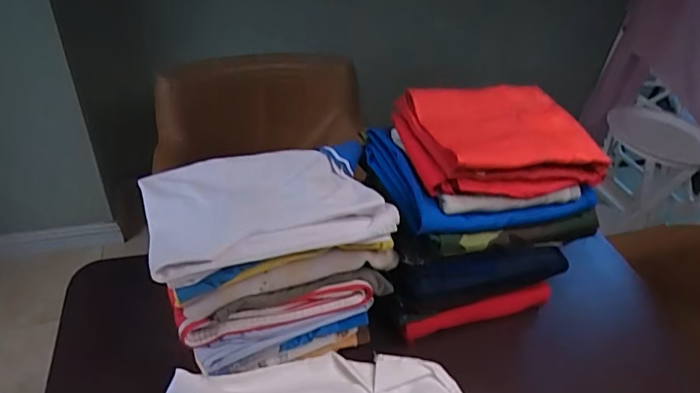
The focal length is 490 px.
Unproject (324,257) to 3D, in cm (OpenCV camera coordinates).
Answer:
(-3.3, 7.8, 62.7)

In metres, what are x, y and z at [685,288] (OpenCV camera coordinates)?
(1.035, 0.283, 1.525)

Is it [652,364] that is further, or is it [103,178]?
[103,178]

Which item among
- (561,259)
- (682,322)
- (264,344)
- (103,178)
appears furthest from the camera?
(103,178)

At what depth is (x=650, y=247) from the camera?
149.8 centimetres

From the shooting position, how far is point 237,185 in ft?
2.271

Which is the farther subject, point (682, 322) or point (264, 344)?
point (682, 322)

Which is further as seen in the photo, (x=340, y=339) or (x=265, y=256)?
(x=340, y=339)

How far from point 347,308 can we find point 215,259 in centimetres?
21.4

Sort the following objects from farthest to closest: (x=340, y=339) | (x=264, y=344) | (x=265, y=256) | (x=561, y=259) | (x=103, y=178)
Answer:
(x=103, y=178), (x=561, y=259), (x=340, y=339), (x=264, y=344), (x=265, y=256)

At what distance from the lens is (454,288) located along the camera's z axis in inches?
28.51

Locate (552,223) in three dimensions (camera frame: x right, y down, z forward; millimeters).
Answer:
(290, 38, 706)

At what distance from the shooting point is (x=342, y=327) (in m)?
0.682

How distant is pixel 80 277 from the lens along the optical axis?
0.816 metres

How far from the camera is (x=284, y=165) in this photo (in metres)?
0.750

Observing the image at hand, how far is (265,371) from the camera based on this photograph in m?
0.657

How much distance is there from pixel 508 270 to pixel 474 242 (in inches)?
4.99

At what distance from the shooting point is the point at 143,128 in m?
1.467

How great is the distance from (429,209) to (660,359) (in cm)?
142.8

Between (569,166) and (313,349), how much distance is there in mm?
427

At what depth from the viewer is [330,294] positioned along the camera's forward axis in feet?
2.156

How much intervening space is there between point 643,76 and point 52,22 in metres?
2.588

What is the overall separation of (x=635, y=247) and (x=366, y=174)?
45.30 inches
